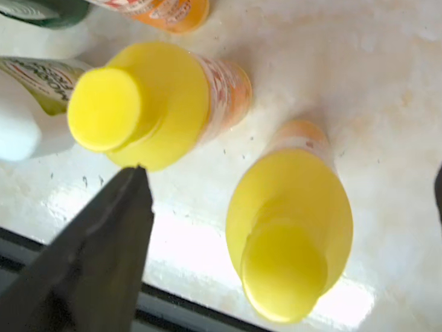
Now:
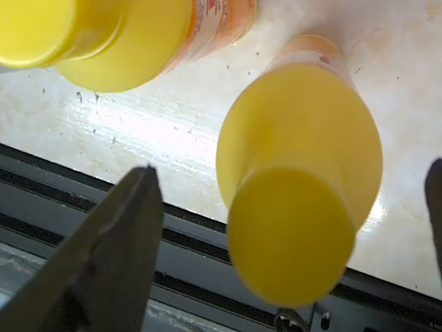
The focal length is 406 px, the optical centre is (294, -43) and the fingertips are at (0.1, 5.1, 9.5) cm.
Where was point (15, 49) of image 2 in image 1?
[98, 138]
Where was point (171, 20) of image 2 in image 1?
[195, 113]
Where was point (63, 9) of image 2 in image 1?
[132, 109]
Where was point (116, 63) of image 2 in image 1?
[154, 147]
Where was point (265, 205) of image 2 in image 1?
[266, 254]
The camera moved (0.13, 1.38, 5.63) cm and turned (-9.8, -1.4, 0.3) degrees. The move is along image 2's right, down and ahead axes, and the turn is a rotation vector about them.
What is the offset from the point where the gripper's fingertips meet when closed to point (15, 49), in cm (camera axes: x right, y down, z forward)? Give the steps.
Same point in image 1: (98, 138)
Lens distortion: small
Without the rotation = (98, 138) rotated by (9.8, 1.4, -0.3) degrees = (122, 59)
Shift in x = 122 - 15 = 107 px
Pixels from centre = 122 - 294 = -172 px
Depth = (focal length * move right - pixels from centre * move ahead) / shift = (406 * 0.13 - (-172) * 5.63) / 107 = (52.78 - (-968.36)) / 107 = 1021.14 / 107 = 9.5 cm
Right of the camera ~ -6.6 cm
Down from the camera ~ 2.0 cm
From the fingertips = (right, down, depth) - fingertips = (-6.6, 2.0, 9.5) - (0.1, 5.1, 9.5) = (-6.7, -3.1, 0.0) cm
Between the fingers? no
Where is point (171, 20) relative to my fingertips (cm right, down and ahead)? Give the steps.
Same point in image 1: (195, 113)
Lens distortion: small
Without the rotation = (195, 113) rotated by (9.8, 1.4, -0.3) degrees = (211, 37)
Shift in x = 211 - 171 = 40 px
Pixels from centre = 211 - 294 = -83 px
Depth = (focal length * move right - pixels from centre * move ahead) / shift = (406 * 0.13 - (-83) * 5.63) / 40 = (52.78 - (-467.29)) / 40 = 520.07 / 40 = 13.0 cm
Right of the camera = (x - centre x) * depth / focal length = (171 - 294) * 13.0 / 406 = -3.9 cm
Down from the camera = (y - centre y) * depth / focal length = (20 - (-43)) * 13.0 / 406 = 2.0 cm
From the fingertips = (right, down, depth) - fingertips = (-3.9, 2.0, 13.0) - (0.1, 5.1, 9.5) = (-4.0, -3.1, 3.5) cm
Between the fingers? no
